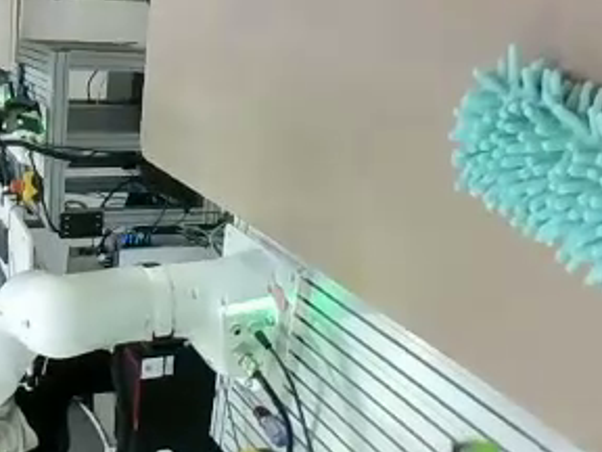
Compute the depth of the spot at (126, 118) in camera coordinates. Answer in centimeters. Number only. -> 287.9
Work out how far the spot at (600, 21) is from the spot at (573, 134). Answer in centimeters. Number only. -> 7.8
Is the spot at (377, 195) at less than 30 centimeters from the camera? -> No
